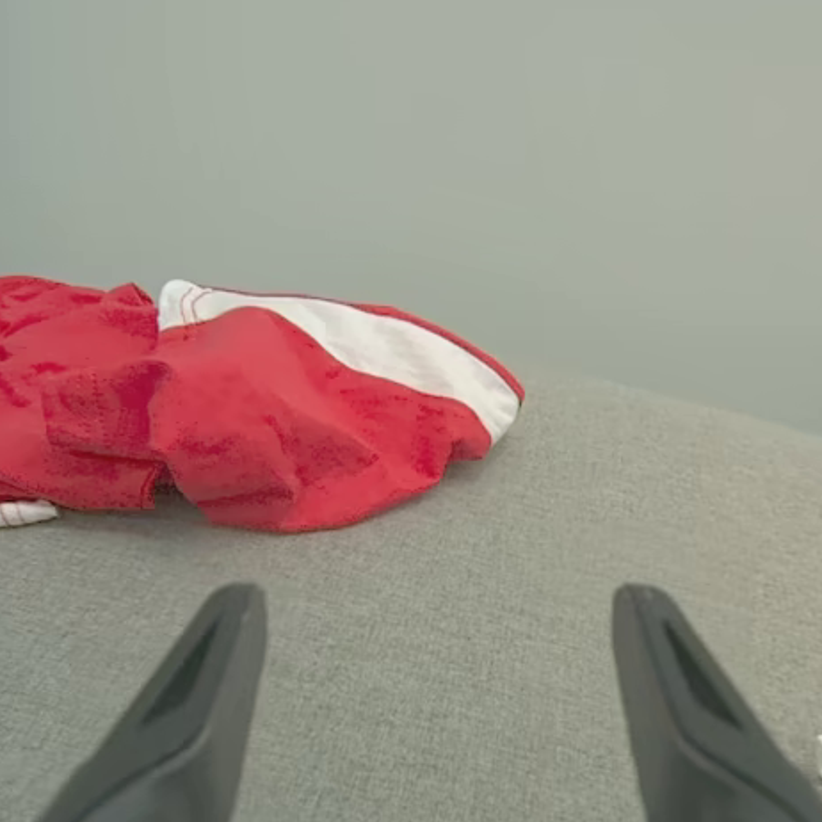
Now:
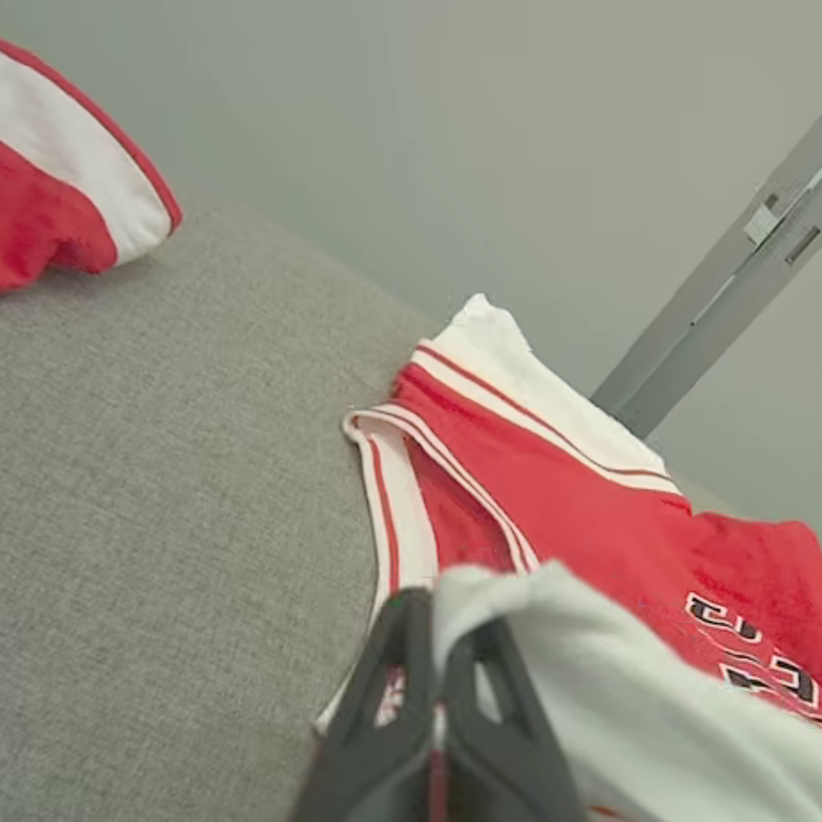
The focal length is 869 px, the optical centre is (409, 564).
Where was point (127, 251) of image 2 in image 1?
[496, 434]
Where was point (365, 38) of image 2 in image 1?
[585, 184]
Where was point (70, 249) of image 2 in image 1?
[461, 446]
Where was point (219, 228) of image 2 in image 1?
[537, 392]
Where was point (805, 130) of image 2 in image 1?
out of view
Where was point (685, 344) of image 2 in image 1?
out of view
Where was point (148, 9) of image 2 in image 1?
[397, 225]
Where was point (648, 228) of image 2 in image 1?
out of view
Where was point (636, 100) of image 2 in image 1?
out of view
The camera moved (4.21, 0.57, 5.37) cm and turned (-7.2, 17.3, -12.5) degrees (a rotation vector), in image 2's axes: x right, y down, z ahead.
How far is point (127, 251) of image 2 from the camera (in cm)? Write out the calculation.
In image 1: (496, 434)
Lens distortion: small
With the camera's turn undone = (496, 434) rotated by (7.2, -17.3, 12.5) degrees = (271, 311)
Shift in x = 271 - 127 = 144 px
Pixels from centre = 271 - 409 = -138 px
Depth = (focal length * move right - pixels from centre * move ahead) / shift = (869 * 4.21 - (-138) * 5.37) / 144 = (3658.49 - (-741.06)) / 144 = 4399.55 / 144 = 30.6 cm
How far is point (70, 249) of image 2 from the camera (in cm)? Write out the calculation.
In image 1: (461, 446)
Lens distortion: small
With the camera's turn undone = (461, 446) rotated by (7.2, -17.3, 12.5) degrees = (233, 313)
Shift in x = 233 - 70 = 163 px
Pixels from centre = 233 - 409 = -176 px
Depth = (focal length * move right - pixels from centre * move ahead) / shift = (869 * 4.21 - (-176) * 5.37) / 163 = (3658.49 - (-945.12)) / 163 = 4603.61 / 163 = 28.2 cm
